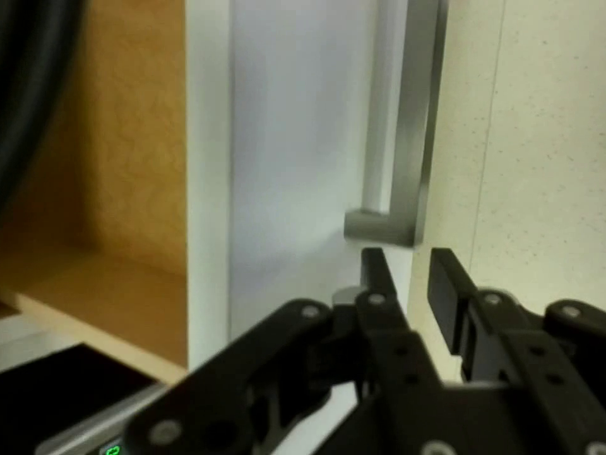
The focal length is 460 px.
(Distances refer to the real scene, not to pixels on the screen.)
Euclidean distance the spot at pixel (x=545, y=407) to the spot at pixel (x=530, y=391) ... 0.006 meters
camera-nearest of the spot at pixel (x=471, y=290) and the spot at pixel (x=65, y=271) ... the spot at pixel (x=471, y=290)
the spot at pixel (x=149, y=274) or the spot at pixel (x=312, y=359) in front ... the spot at pixel (x=312, y=359)
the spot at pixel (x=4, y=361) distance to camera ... 0.327 meters
